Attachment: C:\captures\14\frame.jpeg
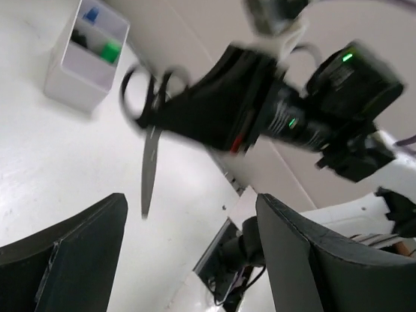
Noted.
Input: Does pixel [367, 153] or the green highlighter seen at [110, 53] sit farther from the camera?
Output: green highlighter seen at [110, 53]
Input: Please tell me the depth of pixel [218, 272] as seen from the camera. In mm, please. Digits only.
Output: 590
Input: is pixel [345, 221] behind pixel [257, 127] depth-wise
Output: Yep
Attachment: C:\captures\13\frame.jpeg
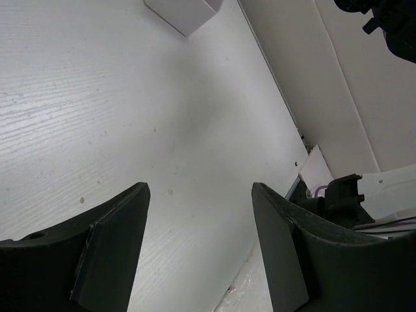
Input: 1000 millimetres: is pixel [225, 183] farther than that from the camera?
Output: Nope
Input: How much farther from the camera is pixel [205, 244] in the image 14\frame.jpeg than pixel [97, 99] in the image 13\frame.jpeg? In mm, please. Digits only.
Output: 329
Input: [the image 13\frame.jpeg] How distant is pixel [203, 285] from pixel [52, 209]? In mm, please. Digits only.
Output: 200
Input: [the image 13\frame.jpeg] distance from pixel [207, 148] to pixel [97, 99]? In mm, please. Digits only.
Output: 173
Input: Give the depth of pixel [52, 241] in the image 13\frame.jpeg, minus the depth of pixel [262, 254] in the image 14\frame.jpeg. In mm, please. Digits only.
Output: -487
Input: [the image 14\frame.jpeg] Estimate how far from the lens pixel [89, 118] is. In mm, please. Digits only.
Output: 560
